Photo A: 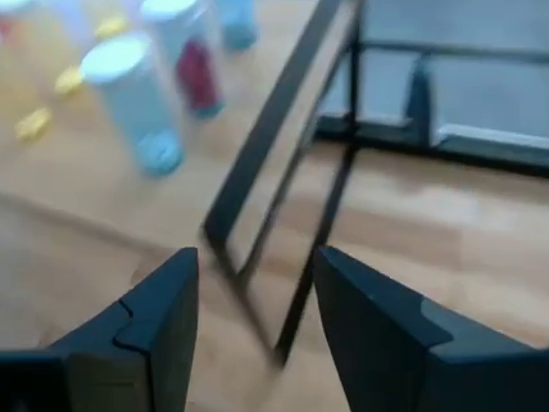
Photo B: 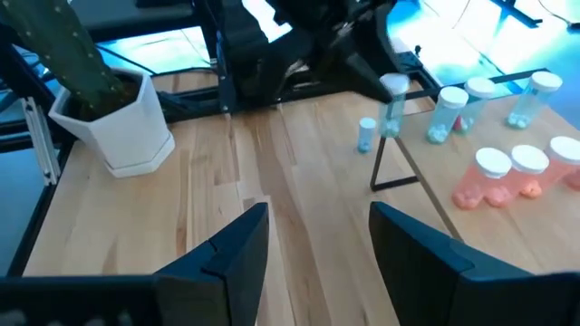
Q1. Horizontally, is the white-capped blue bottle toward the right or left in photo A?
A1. left

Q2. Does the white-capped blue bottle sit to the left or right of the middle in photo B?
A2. right

